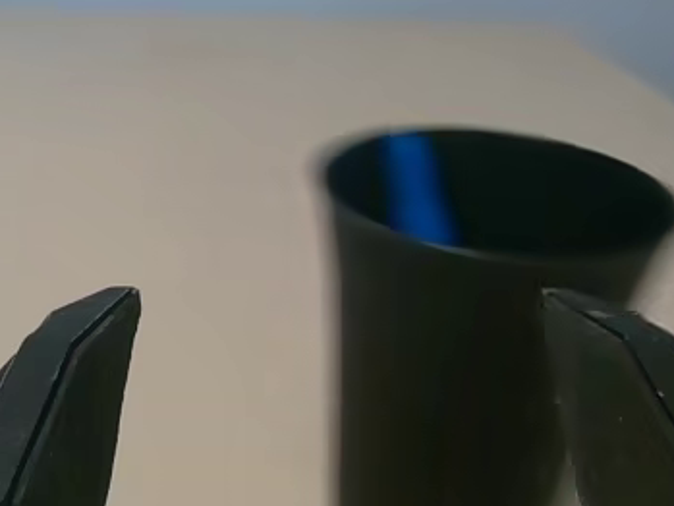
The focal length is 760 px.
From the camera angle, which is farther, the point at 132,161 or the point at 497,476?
the point at 132,161

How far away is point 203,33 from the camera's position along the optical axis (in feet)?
3.081

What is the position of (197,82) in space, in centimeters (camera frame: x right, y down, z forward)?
(-13.3, -16.5, 72.0)

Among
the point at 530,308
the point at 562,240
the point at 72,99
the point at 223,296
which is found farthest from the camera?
the point at 72,99

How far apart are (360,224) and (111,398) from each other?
68 millimetres

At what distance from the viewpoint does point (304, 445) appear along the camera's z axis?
0.269 metres

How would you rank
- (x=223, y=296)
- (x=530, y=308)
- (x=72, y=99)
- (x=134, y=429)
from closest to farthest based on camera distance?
(x=530, y=308)
(x=134, y=429)
(x=223, y=296)
(x=72, y=99)

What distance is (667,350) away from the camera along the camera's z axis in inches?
4.03

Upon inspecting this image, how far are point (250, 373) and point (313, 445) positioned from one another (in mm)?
48

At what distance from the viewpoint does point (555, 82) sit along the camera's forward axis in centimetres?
81.2

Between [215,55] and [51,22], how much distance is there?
0.282 meters

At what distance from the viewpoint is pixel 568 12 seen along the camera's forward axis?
142.1 cm

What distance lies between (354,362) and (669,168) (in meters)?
0.465

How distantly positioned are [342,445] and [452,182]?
0.078 metres

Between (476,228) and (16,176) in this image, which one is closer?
(476,228)

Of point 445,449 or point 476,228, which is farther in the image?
point 476,228

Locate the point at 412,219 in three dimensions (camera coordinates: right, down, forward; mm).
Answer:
(20, -9, 209)

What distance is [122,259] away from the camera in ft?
1.253

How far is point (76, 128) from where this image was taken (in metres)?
0.567

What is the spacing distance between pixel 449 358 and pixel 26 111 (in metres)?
0.538

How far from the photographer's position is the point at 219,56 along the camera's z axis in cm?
82.4

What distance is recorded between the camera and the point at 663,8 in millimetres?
1427

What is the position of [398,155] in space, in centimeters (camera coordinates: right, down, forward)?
(1.6, -2.6, 20.8)
